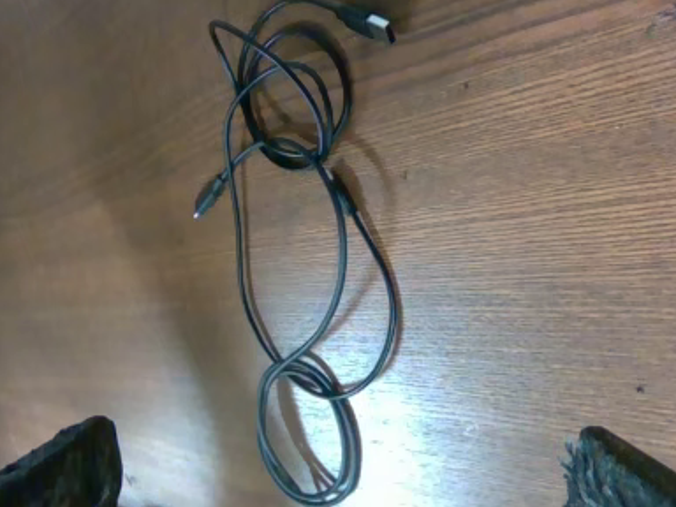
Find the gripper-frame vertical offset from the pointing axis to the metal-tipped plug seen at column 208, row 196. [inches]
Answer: 2.4 in down
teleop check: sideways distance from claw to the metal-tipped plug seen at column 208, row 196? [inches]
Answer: 3.8 in to the left
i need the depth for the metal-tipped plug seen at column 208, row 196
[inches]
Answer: around 15.1 in
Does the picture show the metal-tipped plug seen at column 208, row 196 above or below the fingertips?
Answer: above
